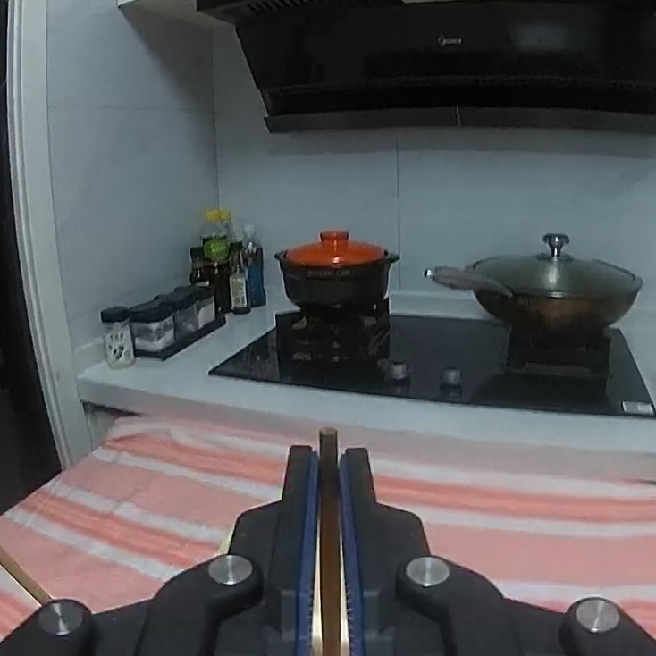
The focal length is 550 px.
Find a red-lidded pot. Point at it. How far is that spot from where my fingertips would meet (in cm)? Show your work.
Where the fingertips would meet: at (328, 466), depth ≈ 12.9 cm
Red-lidded pot: at (332, 272), depth ≈ 100.2 cm
Forward = object depth - fingertip depth = 100.2 - 12.9 = 87.3 cm
Right of the fingertips ≈ 1.3 cm
Down from the fingertips ≈ -11.5 cm
Straight-line distance = √(forward² + right² + down²) = √(87.3² + 1.3² + (-11.5)²) = 88.1 cm
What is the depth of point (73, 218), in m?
0.942
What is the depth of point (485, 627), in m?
0.064
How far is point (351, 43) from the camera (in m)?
1.018
